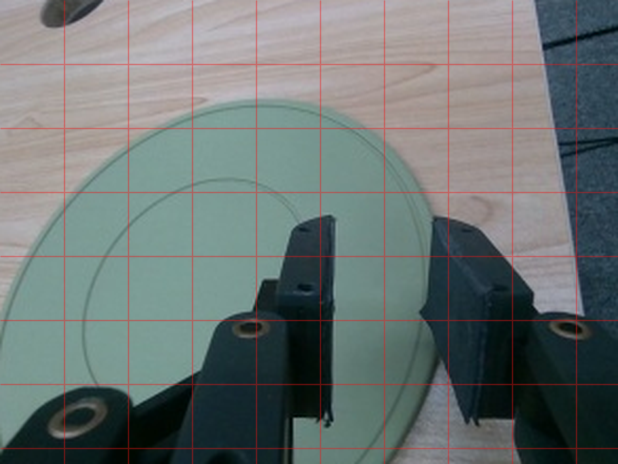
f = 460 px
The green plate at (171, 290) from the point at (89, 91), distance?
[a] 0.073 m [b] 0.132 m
[b] 0.132 m
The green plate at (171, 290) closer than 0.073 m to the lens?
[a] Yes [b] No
[b] No
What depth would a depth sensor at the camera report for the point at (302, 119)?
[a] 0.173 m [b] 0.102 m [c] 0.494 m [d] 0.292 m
[a] 0.173 m
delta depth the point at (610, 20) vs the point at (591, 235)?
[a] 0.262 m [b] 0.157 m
[b] 0.157 m
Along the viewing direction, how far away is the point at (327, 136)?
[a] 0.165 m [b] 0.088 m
[a] 0.165 m
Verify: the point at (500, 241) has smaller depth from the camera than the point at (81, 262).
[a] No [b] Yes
[b] Yes
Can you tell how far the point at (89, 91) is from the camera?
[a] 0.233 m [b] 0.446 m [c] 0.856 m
[a] 0.233 m
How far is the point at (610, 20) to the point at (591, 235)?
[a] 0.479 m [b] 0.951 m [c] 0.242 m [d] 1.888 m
[a] 0.479 m
